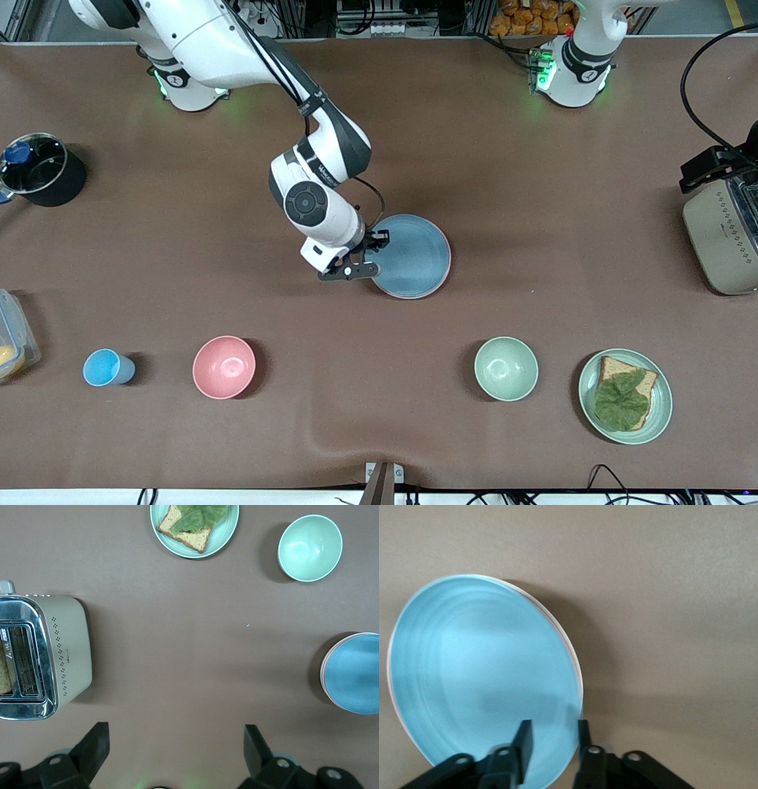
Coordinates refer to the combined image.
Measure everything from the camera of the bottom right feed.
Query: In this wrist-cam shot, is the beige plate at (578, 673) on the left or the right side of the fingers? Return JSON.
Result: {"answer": "right"}
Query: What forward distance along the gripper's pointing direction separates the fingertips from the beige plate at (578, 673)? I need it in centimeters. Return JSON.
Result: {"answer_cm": 3.2}
